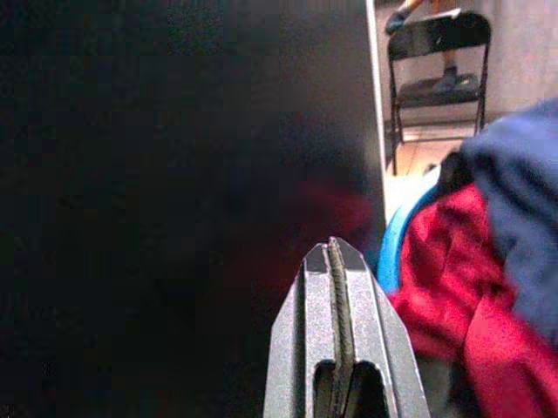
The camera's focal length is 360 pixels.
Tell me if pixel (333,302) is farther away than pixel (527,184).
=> No
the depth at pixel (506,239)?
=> It's roughly 20.9 cm from the lens.
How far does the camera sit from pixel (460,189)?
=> The camera is 27.5 cm from pixel (460,189).
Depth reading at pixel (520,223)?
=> It's about 20.9 cm away.
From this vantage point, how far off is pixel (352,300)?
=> 7.9 cm.
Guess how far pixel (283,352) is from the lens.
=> Maybe 7.2 cm.
